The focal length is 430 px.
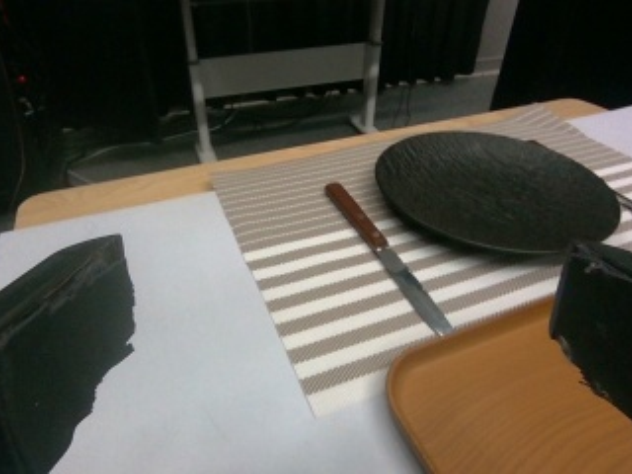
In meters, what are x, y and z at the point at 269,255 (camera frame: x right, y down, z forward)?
(-0.037, 0.015, 0.340)

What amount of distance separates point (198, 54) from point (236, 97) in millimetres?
527

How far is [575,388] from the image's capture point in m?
0.247

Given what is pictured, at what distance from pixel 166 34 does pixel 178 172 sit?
1393 mm

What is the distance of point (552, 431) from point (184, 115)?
220.6 cm

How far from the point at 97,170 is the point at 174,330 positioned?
1712 mm

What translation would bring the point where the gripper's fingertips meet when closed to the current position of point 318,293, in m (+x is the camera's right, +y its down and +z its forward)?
(-0.004, 0.033, 0.196)

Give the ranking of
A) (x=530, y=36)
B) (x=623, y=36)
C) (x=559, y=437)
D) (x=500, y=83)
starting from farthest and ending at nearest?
(x=500, y=83)
(x=530, y=36)
(x=623, y=36)
(x=559, y=437)

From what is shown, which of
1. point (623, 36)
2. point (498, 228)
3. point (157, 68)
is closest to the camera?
point (498, 228)

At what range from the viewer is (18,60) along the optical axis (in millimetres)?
1550

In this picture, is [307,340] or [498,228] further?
[498,228]

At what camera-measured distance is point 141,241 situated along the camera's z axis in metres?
0.352

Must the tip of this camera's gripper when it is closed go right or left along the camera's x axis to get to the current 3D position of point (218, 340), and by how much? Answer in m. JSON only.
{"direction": "left", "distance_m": 0.068}

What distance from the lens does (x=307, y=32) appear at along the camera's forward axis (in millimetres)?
1869

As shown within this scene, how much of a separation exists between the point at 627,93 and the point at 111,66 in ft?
5.175

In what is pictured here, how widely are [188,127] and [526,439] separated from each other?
6.919 feet

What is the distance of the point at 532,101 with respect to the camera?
1.369 metres

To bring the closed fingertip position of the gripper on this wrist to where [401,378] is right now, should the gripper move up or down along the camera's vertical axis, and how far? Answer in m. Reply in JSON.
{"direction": "down", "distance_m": 0.073}

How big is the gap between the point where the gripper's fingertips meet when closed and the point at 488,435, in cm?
16.8

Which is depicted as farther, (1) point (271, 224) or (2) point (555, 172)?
(2) point (555, 172)

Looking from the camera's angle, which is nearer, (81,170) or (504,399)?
(504,399)

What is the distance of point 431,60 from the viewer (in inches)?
92.63

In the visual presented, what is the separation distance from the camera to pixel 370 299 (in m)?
0.306

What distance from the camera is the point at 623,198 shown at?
1.358 ft

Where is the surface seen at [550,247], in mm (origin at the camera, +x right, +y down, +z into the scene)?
(175, 8, 326)

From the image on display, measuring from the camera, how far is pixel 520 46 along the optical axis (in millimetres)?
1379

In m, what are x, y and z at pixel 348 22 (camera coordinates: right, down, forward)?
(0.143, -0.956, 1.912)
